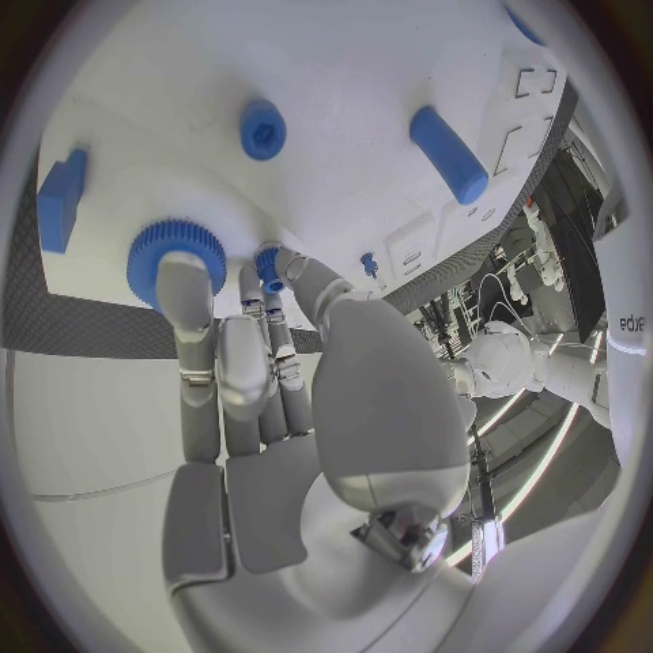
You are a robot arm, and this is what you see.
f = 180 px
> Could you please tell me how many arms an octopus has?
An octopus has eight arms.
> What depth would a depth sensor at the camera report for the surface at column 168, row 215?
approximately 2.6 inches
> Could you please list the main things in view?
In view are a grey and white robotic hand, a white board with a gear and other blue parts on it, and white robot arms in the background.
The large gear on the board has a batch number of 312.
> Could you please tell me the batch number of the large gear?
Its batch number is 312.
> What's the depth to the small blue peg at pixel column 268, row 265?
approximately 4.5 inches
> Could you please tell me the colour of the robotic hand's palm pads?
The palm pads are grey.
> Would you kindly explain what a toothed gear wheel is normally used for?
It is normally used to transmit rotation and force between parts of a machine.
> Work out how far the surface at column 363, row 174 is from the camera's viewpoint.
approximately 3.4 inches
